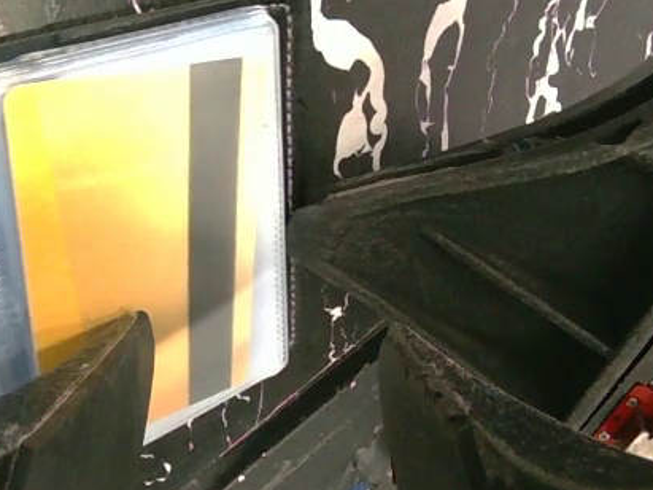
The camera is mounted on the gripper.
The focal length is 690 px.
Question: What's the distance from my viewpoint to pixel [29, 451]? No need to be exact.
Answer: Approx. 74 millimeters.

Question: What's the distance from my viewpoint to pixel [26, 93]? No need to be exact.
Answer: Approx. 116 millimeters.

Question: What's the distance from my viewpoint to pixel [251, 320]? No need to be exact.
Answer: Approx. 177 millimeters.

Question: What's the distance from my viewpoint to pixel [50, 40]? No need to be exact.
Answer: Approx. 121 millimeters.

Question: What's the distance from my viewpoint to pixel [324, 123]? No need to be exact.
Answer: Approx. 185 millimeters.

Question: What's the distance from my viewpoint to pixel [247, 131]? No need to be exact.
Answer: Approx. 152 millimeters.

